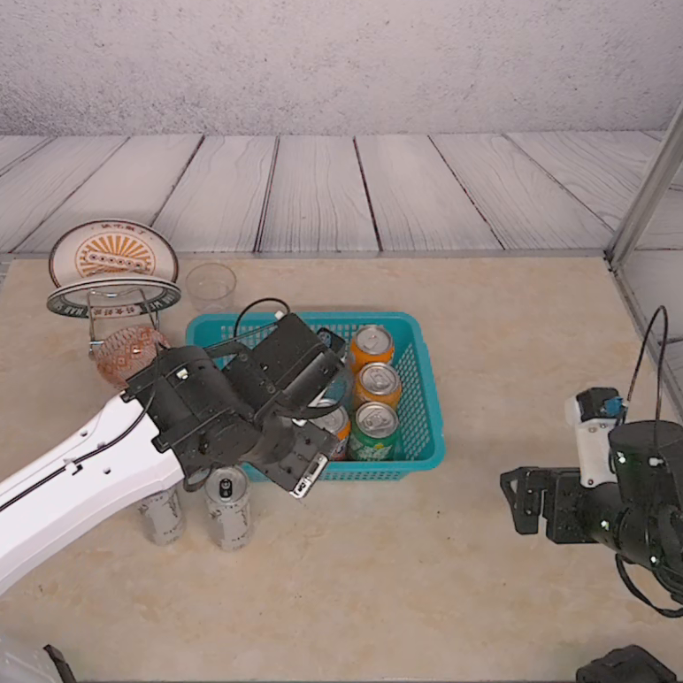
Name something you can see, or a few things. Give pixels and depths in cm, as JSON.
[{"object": "upright plate with sunburst", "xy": [99, 248], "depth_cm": 103.1}, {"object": "metal wire plate rack", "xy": [145, 311], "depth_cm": 107.3}, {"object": "green rimmed flat plate", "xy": [111, 296], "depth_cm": 99.7}, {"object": "green soda can", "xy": [376, 428], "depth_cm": 87.5}, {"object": "clear drinking glass", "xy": [211, 285], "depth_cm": 113.5}]
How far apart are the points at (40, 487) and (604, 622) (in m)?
0.742
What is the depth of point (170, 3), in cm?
92.1
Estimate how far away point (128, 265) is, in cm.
106.1
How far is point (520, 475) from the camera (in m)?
0.647
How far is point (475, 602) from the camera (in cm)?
84.2
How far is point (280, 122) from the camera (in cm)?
105.9
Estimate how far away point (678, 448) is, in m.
0.511
